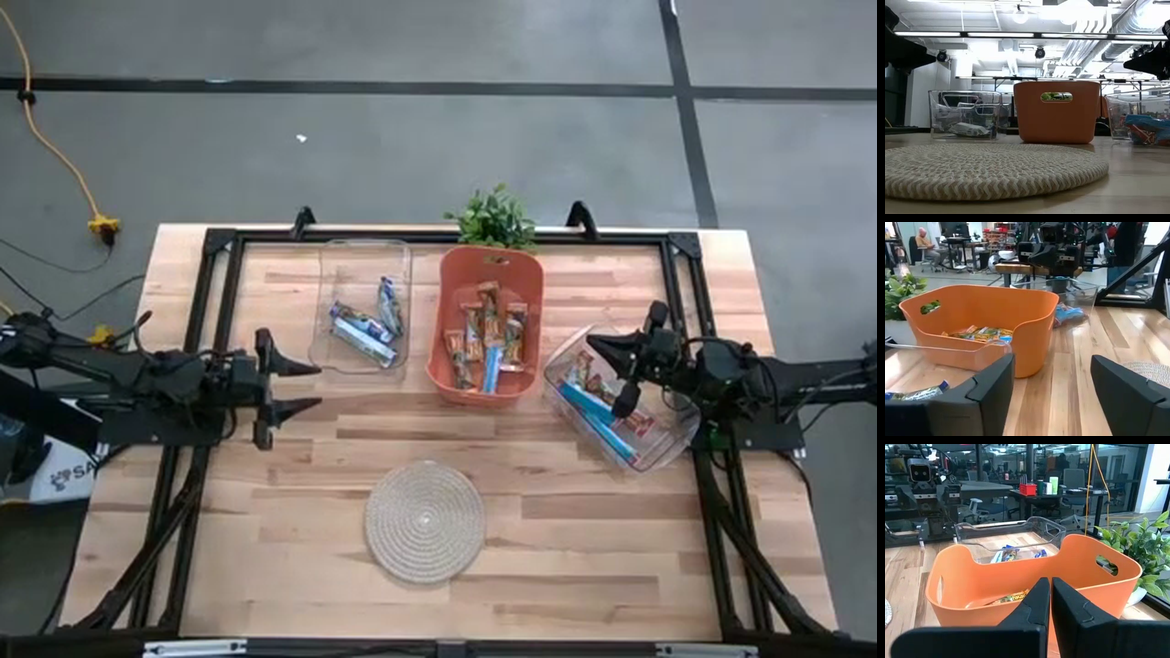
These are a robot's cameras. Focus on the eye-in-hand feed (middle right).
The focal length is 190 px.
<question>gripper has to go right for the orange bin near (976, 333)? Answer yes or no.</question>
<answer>No</answer>
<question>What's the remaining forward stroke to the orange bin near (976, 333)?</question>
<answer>31.6cm</answer>
